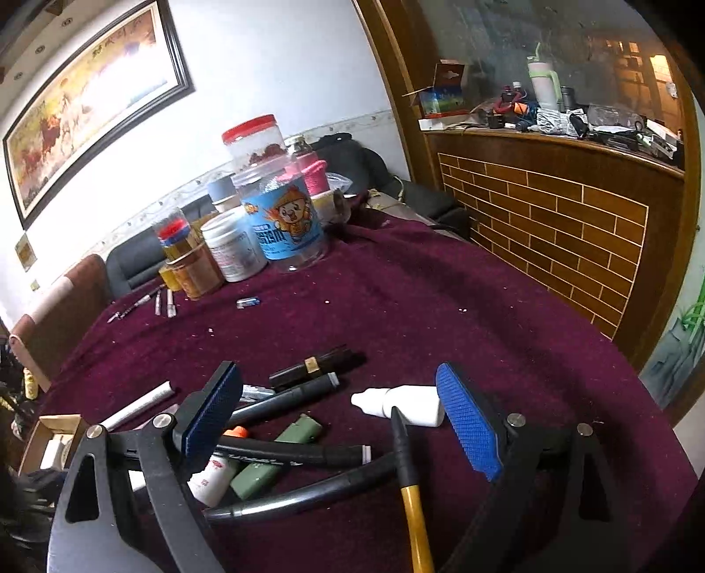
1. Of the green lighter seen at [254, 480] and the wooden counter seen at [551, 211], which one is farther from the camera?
That's the wooden counter.
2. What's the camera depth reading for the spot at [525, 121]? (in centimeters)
I'd say 52.9 cm.
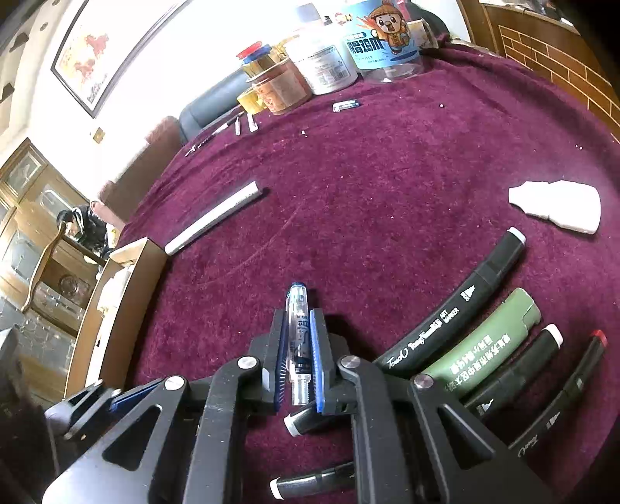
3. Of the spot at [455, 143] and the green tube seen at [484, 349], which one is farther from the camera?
That's the spot at [455, 143].
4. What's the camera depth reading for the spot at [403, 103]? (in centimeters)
I'd say 20.0 cm.
